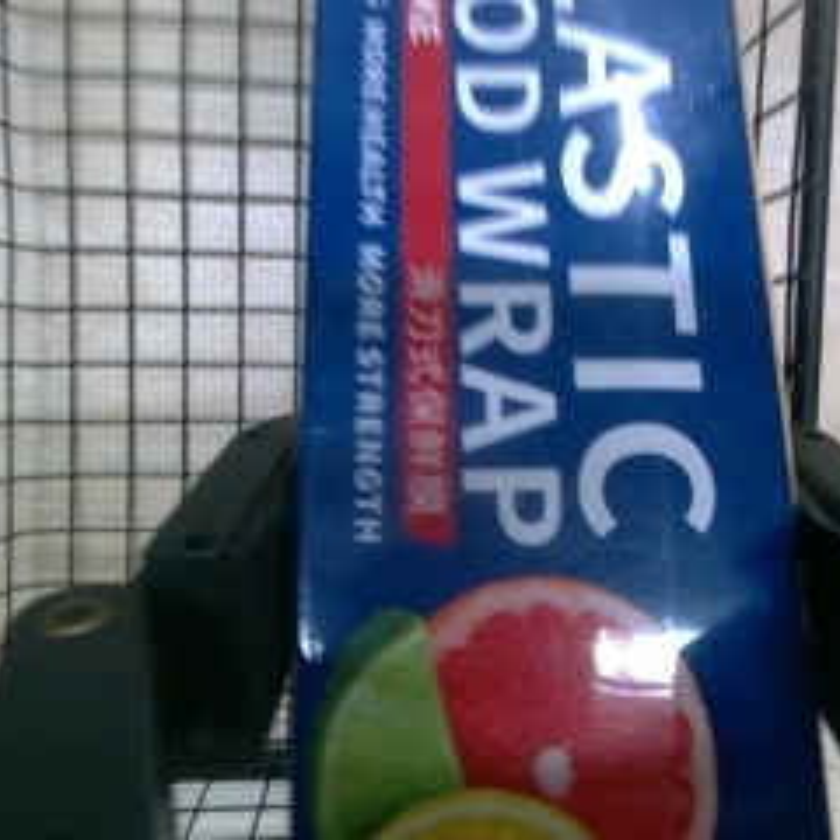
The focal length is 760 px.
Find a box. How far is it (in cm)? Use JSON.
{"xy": [551, 649], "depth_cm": 7.3}
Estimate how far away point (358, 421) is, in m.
0.08
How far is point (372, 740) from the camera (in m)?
0.07
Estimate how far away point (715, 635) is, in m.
0.07
